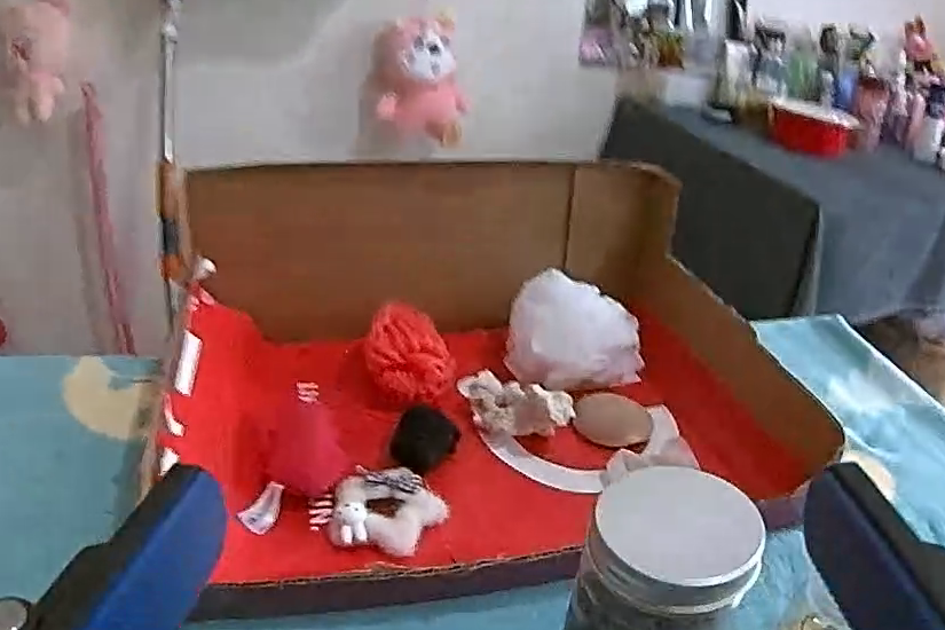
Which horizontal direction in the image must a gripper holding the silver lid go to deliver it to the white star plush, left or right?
left

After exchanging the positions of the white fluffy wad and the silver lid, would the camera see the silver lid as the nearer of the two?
no

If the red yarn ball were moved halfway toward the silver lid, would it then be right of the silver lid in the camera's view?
no

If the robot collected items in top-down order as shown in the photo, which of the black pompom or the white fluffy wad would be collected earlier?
the white fluffy wad

